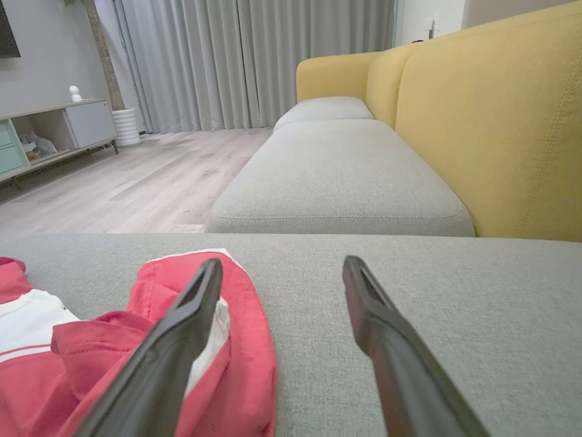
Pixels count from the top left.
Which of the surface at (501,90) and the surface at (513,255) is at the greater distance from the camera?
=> the surface at (501,90)
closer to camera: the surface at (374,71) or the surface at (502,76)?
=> the surface at (502,76)
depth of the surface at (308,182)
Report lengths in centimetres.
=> 68.8 cm
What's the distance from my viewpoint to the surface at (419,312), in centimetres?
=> 27.8 cm
